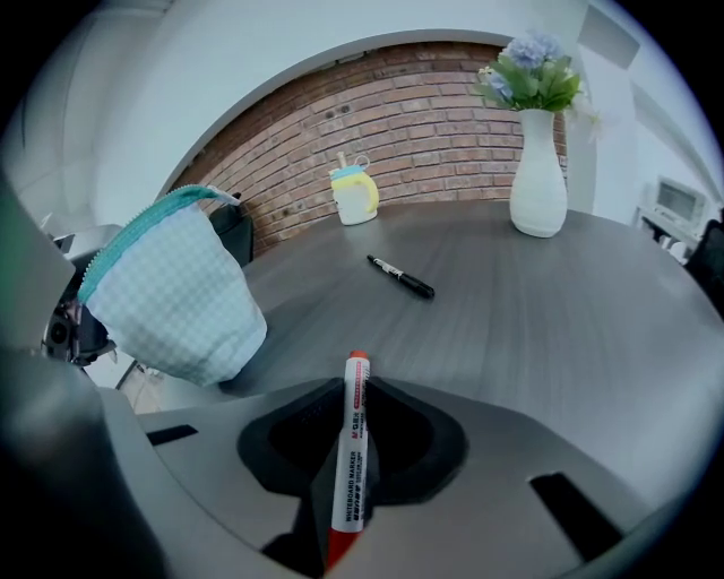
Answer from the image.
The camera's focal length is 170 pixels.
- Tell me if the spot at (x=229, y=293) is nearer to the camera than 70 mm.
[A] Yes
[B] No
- B
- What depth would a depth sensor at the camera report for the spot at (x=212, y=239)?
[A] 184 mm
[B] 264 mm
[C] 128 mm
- C
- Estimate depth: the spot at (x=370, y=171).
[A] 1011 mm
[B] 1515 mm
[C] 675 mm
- C
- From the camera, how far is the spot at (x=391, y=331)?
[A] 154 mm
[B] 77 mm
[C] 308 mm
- A
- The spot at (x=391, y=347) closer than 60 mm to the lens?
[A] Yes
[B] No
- B
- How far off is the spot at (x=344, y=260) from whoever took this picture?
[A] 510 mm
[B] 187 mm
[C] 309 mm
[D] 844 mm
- C
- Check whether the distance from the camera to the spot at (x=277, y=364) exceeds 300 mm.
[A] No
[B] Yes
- A
